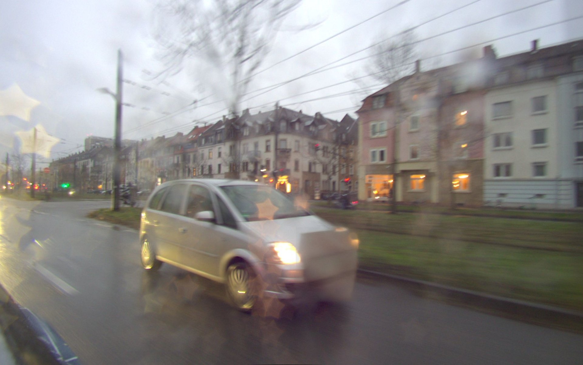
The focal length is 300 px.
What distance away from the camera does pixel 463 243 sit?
7810 mm

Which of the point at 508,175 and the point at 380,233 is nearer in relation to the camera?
the point at 380,233

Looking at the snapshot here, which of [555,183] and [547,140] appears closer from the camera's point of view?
[555,183]

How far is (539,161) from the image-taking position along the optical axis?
2898 centimetres

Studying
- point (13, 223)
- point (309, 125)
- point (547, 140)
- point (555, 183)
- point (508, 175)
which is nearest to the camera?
point (13, 223)

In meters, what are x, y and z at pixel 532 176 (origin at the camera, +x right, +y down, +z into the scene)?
(23.74, -0.46, 29.26)

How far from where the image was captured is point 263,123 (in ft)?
195

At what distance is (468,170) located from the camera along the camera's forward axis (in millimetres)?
32948

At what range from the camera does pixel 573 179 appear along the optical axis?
88.5ft

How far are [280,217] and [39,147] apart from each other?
48.7 meters

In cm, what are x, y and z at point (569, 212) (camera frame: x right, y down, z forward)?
(2522, 271, 2708)

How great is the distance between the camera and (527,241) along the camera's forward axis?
27.5 ft

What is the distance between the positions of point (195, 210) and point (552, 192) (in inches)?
1390

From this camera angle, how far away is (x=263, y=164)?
56181 mm

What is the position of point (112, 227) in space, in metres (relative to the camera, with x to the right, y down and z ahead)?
(-6.75, 1.75, 11.74)

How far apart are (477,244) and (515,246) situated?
2.58ft

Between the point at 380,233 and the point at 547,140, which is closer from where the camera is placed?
the point at 380,233

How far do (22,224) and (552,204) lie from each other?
3898cm

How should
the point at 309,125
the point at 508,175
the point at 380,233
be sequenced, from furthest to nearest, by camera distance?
the point at 309,125 → the point at 508,175 → the point at 380,233

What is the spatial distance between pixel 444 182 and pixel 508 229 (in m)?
25.1

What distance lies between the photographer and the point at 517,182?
30.0m

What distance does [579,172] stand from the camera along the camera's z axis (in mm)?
26818

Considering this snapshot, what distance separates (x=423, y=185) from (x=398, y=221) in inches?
941
